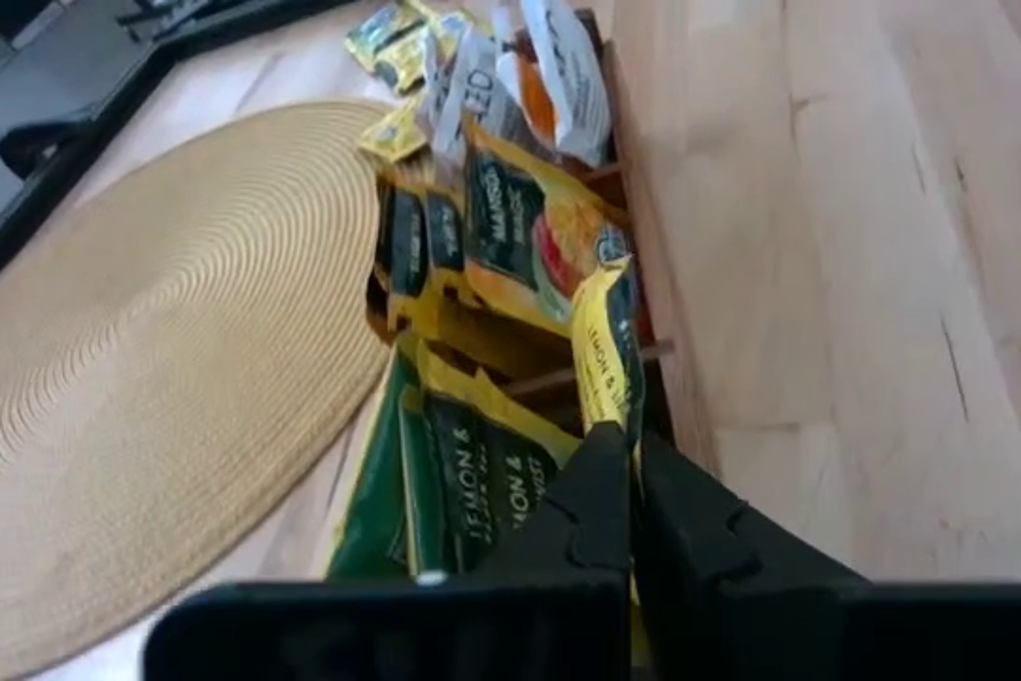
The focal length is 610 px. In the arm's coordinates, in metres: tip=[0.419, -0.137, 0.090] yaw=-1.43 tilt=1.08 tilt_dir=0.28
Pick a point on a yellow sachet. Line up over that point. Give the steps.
Yellow sachet: pixel (605, 360)
Going straight down, the gripper lands at: (687, 596)
Offset right in the picture ≈ -0.003 m
Offset up in the picture ≈ 0.018 m
Picture right, in the arm's axes = (cos(yaw), sin(yaw)) = (cos(-1.43), sin(-1.43)) = (0.140, -0.990)
Picture up, in the arm's axes = (-sin(yaw), cos(yaw)) = (0.990, 0.140)
Move = offset right × picture right + offset up × picture up = -0.003 × (0.140, -0.990) + 0.018 × (0.990, 0.140) = (0.017, 0.005) m
New position = tip + move = (0.419, -0.137) + (0.017, 0.005) = (0.436, -0.132) m
Distance to move = √(0.017² + 0.005²) = 0.018 m
Already lined up (within 0.02 m)? 0.018 < 0.02, so yes
